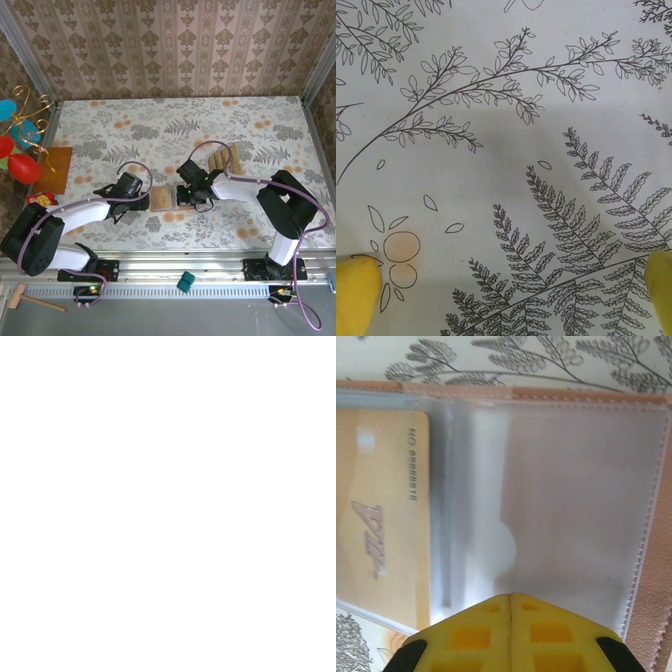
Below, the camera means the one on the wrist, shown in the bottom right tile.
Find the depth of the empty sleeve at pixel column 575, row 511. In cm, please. 8.3 centimetres
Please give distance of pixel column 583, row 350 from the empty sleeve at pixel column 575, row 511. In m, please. 0.046 metres
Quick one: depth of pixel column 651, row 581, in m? 0.080 metres
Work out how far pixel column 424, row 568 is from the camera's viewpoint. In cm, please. 10.4 centimetres
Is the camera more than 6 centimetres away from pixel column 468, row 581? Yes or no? Yes
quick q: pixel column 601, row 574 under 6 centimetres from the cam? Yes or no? No
